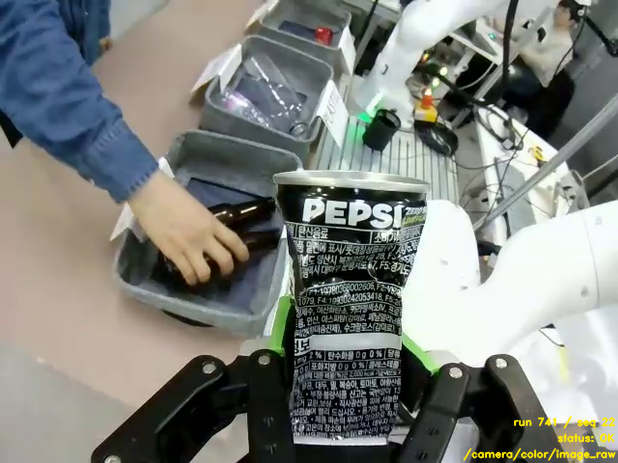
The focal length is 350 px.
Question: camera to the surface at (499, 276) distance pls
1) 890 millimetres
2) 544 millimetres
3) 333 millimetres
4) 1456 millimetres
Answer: 3

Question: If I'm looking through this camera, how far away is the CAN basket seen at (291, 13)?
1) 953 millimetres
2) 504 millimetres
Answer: 1

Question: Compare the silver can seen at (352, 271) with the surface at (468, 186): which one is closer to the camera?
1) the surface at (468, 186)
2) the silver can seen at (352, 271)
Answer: 2

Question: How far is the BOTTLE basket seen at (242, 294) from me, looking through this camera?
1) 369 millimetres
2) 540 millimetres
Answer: 2

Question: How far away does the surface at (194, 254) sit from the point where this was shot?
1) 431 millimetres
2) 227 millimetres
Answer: 1

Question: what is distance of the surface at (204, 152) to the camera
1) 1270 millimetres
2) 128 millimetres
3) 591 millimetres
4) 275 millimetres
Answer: 3

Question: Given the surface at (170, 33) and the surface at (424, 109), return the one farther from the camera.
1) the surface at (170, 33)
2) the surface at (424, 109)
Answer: 2

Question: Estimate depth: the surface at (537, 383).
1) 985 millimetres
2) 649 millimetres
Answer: 2

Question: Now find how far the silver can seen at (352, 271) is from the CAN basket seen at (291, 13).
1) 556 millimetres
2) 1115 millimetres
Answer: 2

